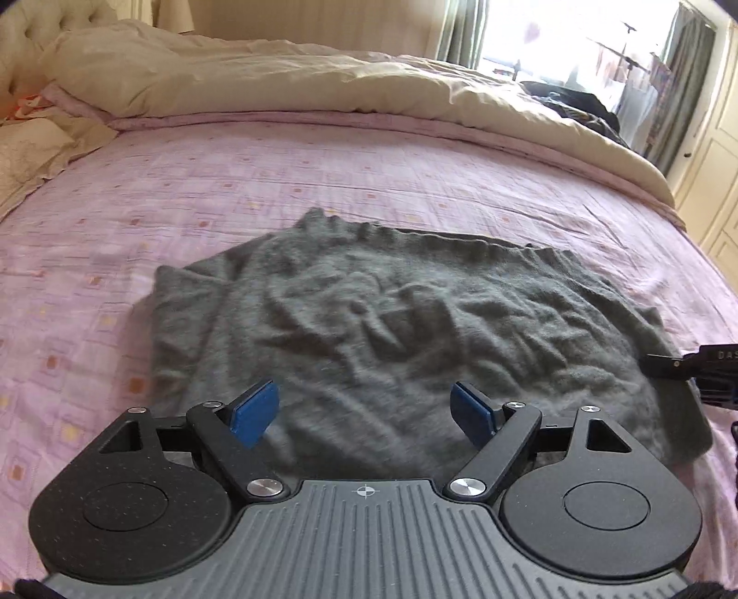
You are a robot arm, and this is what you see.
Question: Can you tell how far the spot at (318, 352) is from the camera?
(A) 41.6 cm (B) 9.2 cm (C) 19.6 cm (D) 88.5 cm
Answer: (C) 19.6 cm

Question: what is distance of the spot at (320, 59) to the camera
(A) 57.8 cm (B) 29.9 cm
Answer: (A) 57.8 cm

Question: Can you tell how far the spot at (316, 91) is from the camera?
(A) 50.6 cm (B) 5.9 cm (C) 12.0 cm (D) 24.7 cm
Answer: (A) 50.6 cm

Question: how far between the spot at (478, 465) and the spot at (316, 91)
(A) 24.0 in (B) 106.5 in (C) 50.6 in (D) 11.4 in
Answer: (A) 24.0 in

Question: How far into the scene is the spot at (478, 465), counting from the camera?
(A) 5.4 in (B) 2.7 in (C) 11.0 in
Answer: (B) 2.7 in

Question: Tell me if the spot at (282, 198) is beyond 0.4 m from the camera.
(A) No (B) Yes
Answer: (A) No

